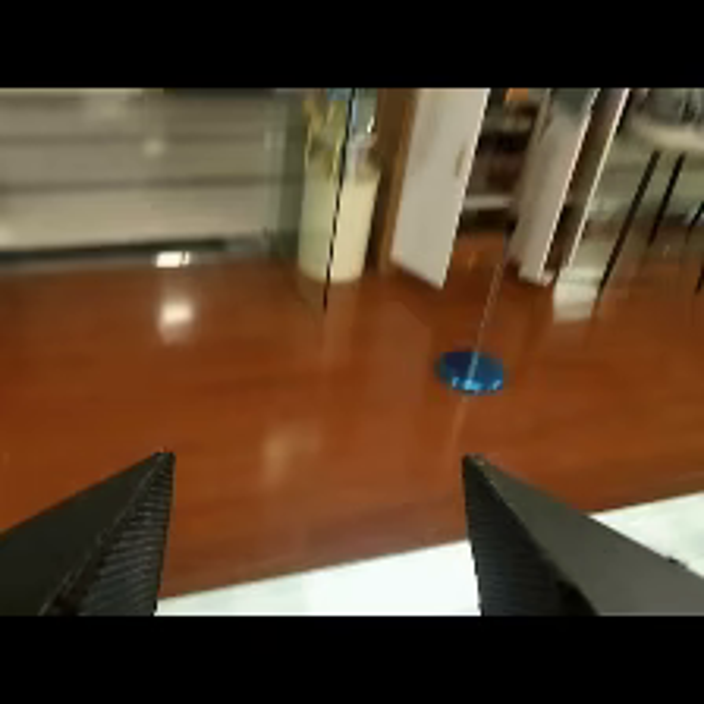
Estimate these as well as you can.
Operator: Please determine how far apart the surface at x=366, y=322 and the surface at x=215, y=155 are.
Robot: Roughly 0.87 metres.
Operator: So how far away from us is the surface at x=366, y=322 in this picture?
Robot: Maybe 2.84 metres.
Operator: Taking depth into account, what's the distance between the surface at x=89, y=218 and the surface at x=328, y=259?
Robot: approx 0.91 metres
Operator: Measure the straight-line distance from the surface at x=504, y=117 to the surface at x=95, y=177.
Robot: Roughly 1.55 metres in a straight line.
